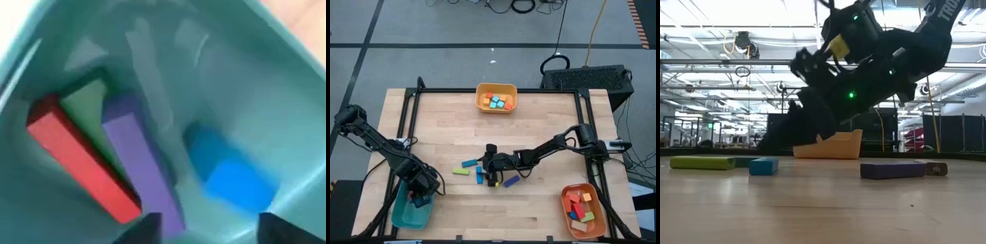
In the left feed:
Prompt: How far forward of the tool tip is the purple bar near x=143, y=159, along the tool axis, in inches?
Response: Approx. 2.0 in.

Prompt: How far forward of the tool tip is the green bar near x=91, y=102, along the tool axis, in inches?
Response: Approx. 2.4 in.

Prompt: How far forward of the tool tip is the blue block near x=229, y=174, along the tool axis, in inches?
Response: Approx. 3.3 in.

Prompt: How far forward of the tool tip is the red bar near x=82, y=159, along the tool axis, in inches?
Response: Approx. 2.1 in.

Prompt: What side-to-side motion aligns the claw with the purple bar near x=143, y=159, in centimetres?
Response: Probably 2.6 cm left.

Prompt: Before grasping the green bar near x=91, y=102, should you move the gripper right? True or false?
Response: False.

